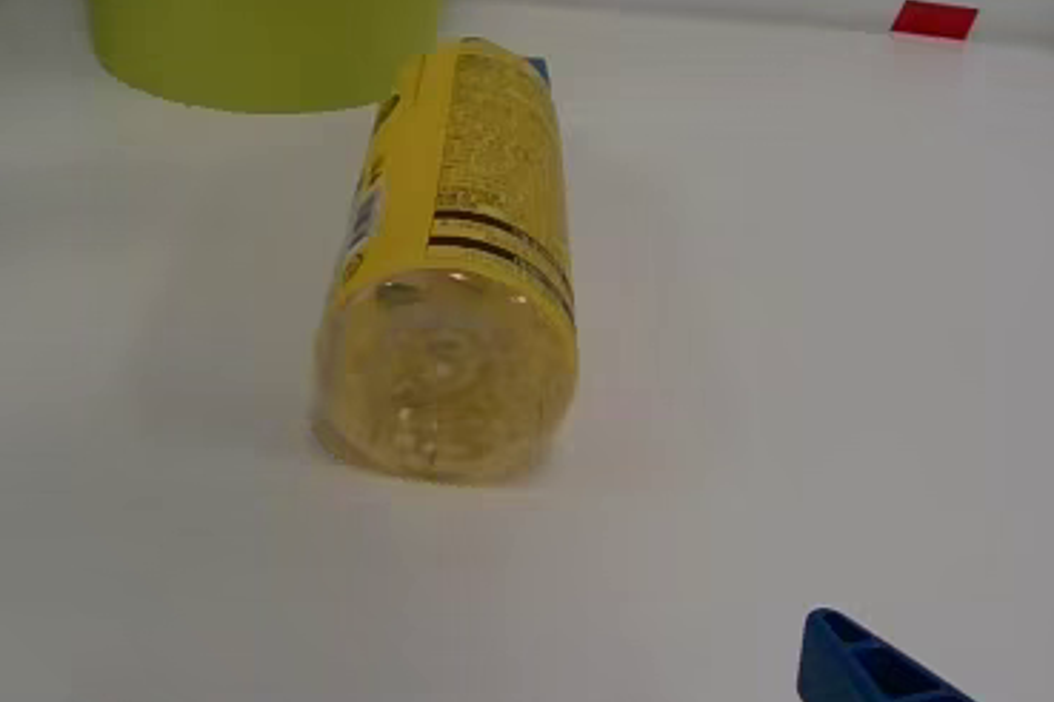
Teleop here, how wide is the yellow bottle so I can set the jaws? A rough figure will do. Close to 6 cm.
